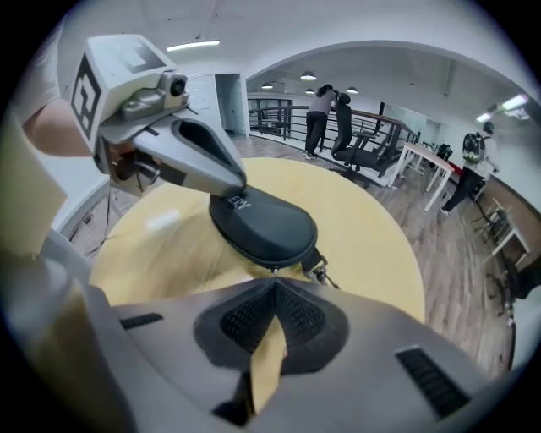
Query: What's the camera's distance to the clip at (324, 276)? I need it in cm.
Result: About 13.2 centimetres
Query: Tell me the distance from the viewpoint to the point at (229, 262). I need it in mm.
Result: About 149 millimetres
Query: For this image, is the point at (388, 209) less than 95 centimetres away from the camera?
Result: No
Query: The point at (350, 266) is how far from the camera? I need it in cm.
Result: About 13.9 centimetres
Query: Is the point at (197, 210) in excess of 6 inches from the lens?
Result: Yes
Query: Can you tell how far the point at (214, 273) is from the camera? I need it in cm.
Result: About 13.8 centimetres
